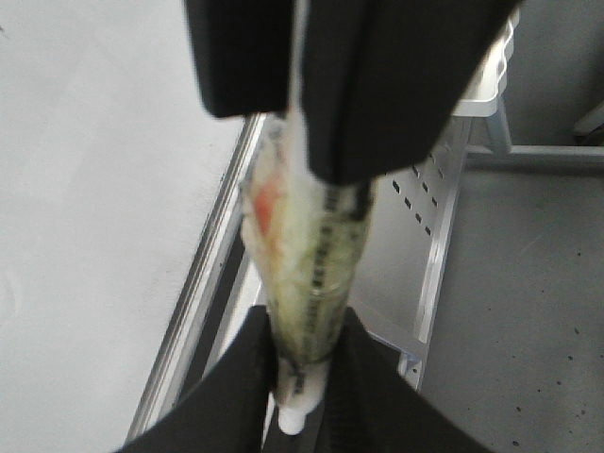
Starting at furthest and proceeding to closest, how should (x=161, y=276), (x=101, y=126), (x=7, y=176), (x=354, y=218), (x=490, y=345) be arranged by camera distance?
(x=490, y=345)
(x=161, y=276)
(x=101, y=126)
(x=7, y=176)
(x=354, y=218)

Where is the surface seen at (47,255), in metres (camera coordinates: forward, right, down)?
(0.157, -0.085, 0.016)

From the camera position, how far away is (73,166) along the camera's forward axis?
0.540 ft

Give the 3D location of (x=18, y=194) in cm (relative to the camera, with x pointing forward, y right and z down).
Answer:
(14.8, -8.9, -0.4)

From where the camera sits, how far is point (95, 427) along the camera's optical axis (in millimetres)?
179

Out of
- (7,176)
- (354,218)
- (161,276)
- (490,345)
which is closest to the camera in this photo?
(354,218)

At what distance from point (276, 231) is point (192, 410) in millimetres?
29

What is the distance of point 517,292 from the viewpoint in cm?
85.8

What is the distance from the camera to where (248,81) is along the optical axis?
69mm

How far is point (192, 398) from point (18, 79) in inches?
4.79

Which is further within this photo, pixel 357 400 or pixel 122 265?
pixel 122 265

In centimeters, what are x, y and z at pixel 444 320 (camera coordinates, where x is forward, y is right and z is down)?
(87.5, 26.6, 21.1)

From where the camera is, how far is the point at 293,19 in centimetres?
6.2

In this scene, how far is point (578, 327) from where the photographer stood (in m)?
0.801

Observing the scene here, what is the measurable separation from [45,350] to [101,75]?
98 millimetres

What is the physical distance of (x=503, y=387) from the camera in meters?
0.801

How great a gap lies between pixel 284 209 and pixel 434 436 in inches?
1.49

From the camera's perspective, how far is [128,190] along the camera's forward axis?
0.611 ft

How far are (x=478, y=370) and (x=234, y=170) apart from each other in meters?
0.743

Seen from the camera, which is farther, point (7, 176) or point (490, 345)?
point (490, 345)

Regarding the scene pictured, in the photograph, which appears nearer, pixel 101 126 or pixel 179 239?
pixel 101 126

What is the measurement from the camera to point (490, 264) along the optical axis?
0.896m

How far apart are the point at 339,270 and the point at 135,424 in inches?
6.36
